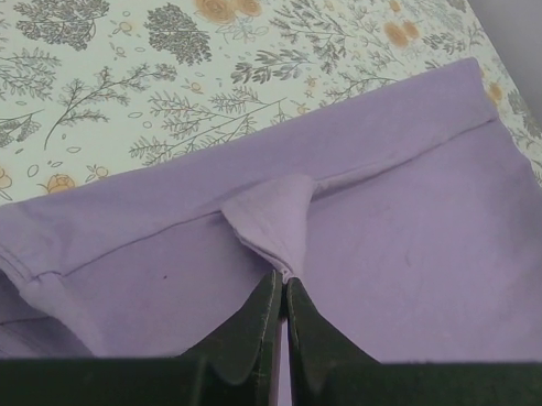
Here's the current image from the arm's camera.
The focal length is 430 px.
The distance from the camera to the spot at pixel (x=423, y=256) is 43.5 cm.
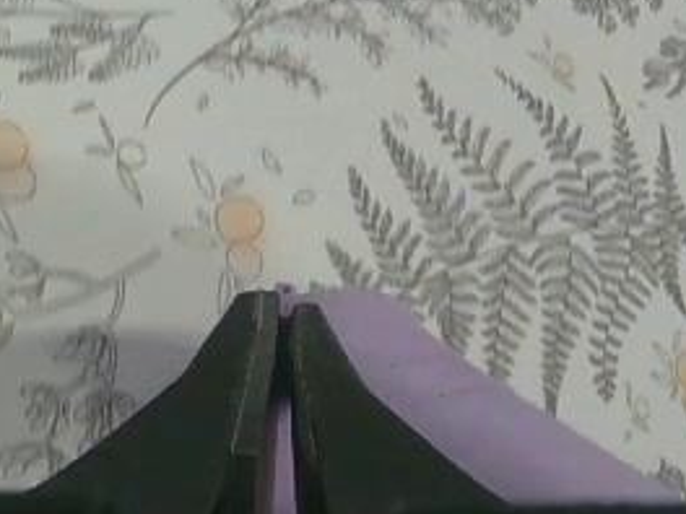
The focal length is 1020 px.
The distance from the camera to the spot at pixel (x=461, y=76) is 28.8 cm.
